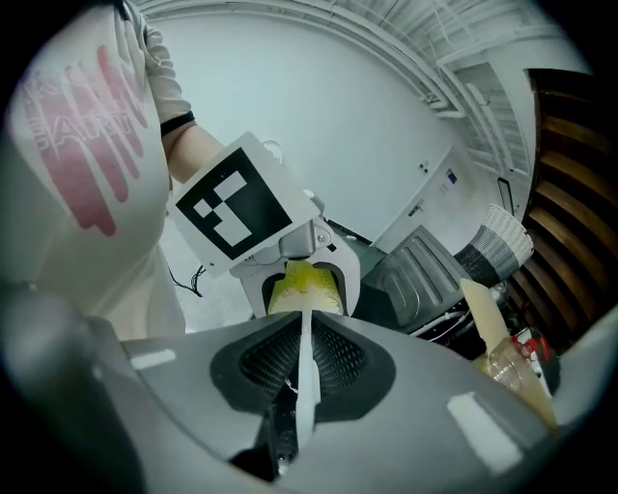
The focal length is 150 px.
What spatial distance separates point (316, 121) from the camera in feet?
4.533

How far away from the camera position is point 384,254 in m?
2.525

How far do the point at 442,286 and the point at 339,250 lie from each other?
2.419 ft

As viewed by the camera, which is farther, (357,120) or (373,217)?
(373,217)

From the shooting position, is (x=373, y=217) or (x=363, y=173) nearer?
(x=363, y=173)

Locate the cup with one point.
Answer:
(507, 365)

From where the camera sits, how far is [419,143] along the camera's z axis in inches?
57.37

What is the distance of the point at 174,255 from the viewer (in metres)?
1.033

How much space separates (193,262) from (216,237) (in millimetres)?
1433

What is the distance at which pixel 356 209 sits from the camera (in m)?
2.071

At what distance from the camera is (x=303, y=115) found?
1337 mm

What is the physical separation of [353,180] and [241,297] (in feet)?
6.098

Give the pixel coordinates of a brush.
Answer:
[306, 386]

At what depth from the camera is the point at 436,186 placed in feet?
5.827

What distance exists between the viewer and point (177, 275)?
3.126 feet

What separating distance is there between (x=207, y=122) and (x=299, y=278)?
2.234 metres

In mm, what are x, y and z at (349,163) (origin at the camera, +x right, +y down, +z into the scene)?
(498, -988, 1682)

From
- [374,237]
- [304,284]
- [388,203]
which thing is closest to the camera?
[304,284]

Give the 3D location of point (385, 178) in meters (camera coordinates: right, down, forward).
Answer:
(1.048, -0.863, 1.786)
